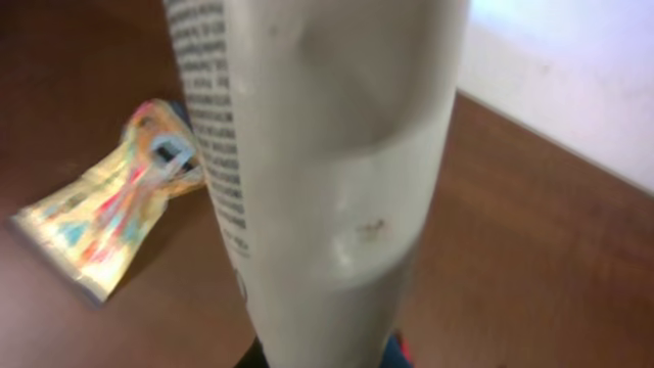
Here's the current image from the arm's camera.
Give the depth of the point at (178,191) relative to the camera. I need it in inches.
roughly 15.2 in
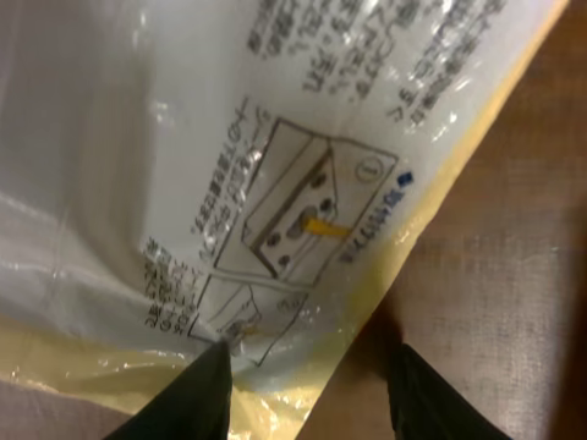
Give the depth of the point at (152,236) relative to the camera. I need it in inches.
roughly 3.6 in
